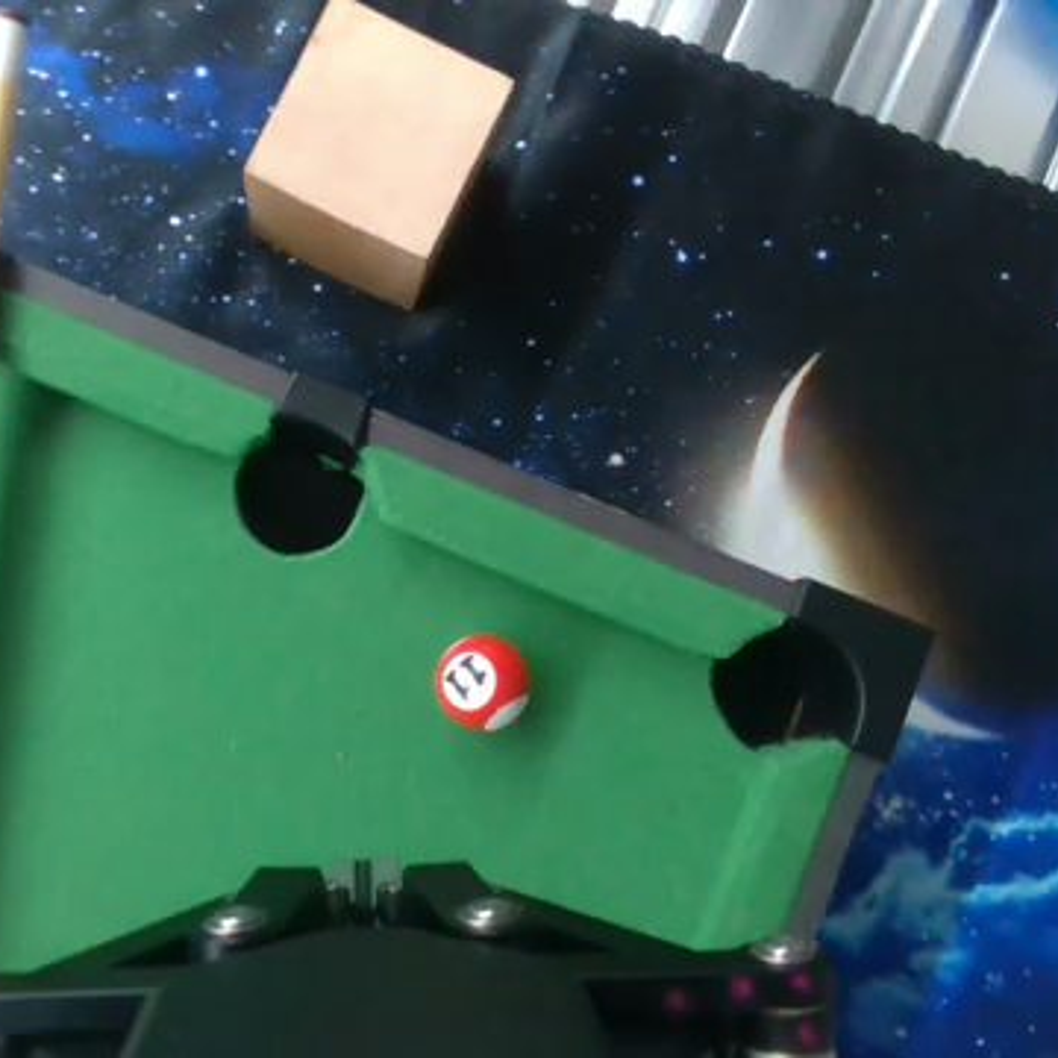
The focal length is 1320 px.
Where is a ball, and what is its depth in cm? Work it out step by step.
Location: (480, 665)
Opposite edges: (481, 636), (481, 730)
Apparent size = 730 − 636 = 94 px
Real size ≈ 2.4 cm
Distance from the camera = focal length × real size ÷ apparent size = 1320 × 2.4 ÷ 94 = 33.7 cm
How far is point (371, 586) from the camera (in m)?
0.364
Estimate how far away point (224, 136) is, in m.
0.429
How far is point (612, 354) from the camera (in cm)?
42.9
